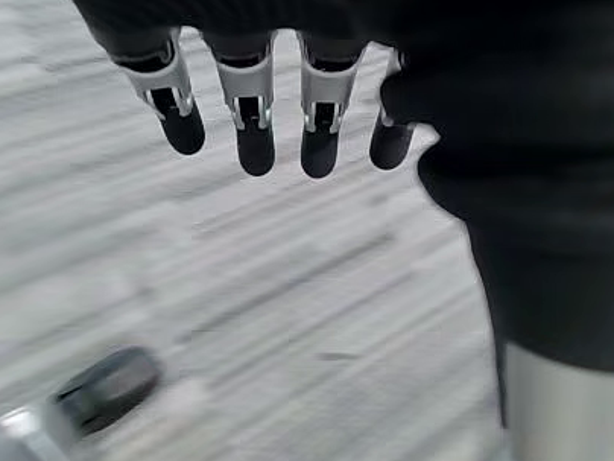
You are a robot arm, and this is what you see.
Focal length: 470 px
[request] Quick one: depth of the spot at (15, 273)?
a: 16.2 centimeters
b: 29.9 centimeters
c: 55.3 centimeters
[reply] c
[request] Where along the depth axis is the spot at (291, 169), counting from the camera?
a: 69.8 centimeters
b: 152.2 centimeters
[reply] a
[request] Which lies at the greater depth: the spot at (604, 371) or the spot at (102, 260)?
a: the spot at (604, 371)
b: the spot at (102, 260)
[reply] b
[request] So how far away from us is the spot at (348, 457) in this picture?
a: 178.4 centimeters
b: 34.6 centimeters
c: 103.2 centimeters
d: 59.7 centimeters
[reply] d
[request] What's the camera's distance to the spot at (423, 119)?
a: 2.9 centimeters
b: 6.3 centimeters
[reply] b
